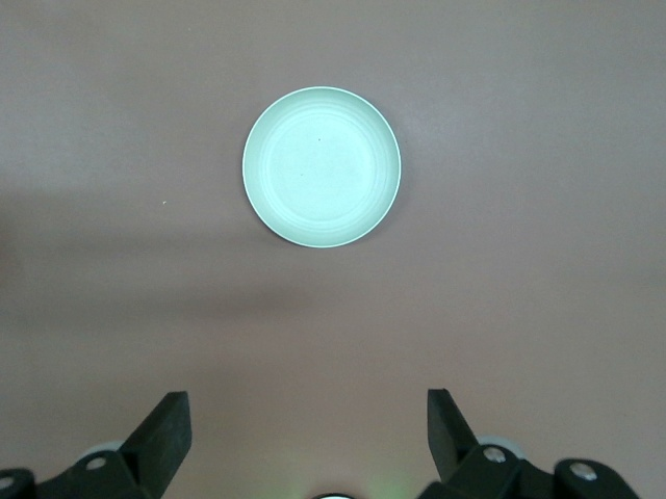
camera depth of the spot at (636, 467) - 694 mm
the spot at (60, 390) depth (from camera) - 657 mm
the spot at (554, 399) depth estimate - 668 mm
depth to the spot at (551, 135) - 586 mm
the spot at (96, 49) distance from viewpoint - 559 mm
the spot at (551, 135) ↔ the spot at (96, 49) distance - 662 mm
